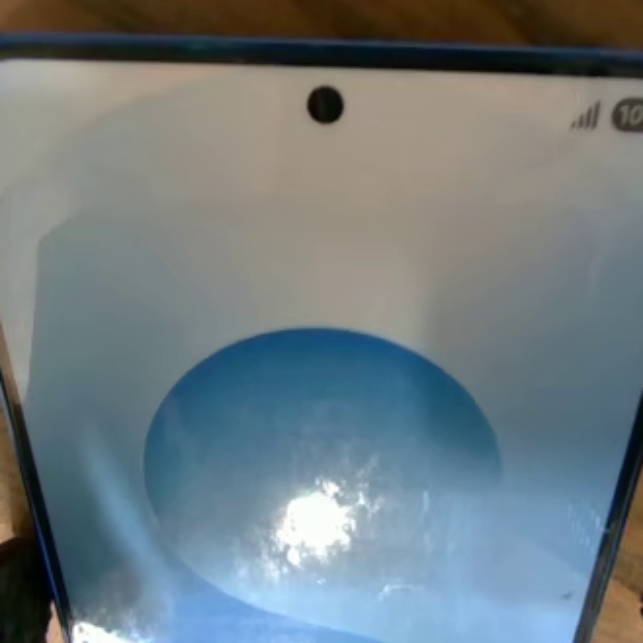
Input: Alignment to the phone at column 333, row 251, two components please: lateral and vertical.
Output: left 0.1 cm, up 5.2 cm
Input: Estimate the distance between the camera and the phone.
Output: 6.9 cm
